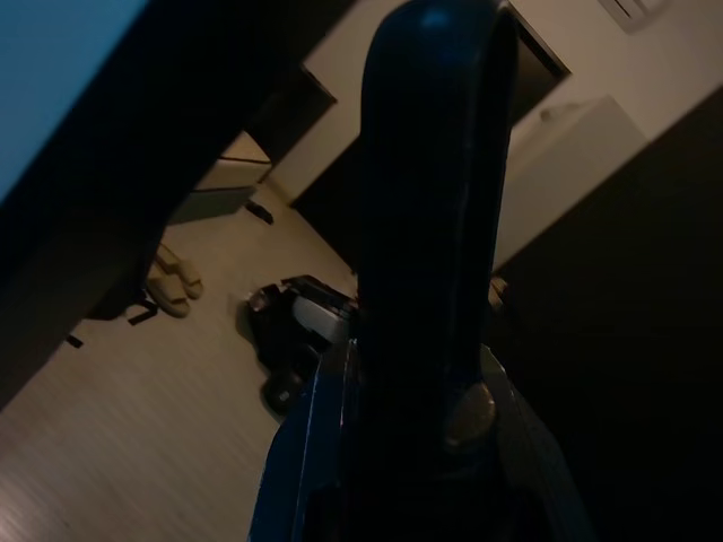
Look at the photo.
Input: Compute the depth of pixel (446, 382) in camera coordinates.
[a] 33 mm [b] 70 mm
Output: [b]
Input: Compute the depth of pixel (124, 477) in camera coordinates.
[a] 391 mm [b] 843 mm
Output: [b]
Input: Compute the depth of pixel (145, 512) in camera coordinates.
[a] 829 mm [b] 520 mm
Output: [a]
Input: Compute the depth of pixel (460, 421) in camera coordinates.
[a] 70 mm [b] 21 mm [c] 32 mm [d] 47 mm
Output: [a]
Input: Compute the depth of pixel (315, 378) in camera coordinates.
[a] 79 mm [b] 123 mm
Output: [a]
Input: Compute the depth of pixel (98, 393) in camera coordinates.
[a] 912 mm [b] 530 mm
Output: [a]
